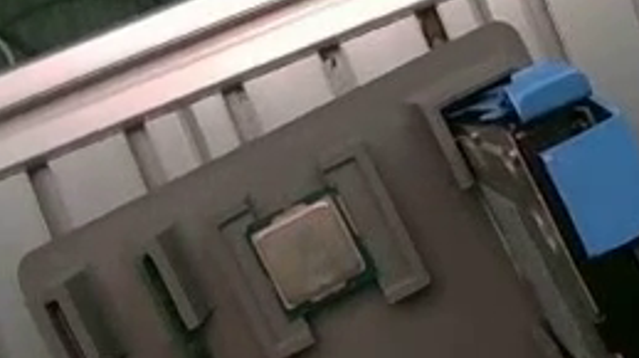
**What's the grasp width for the processor chip? Tell me briefly.**
I'd say 1.3 inches.

**The processor chip is how far from the camera? Tell me briefly.**
Somewhere near 13.8 inches.

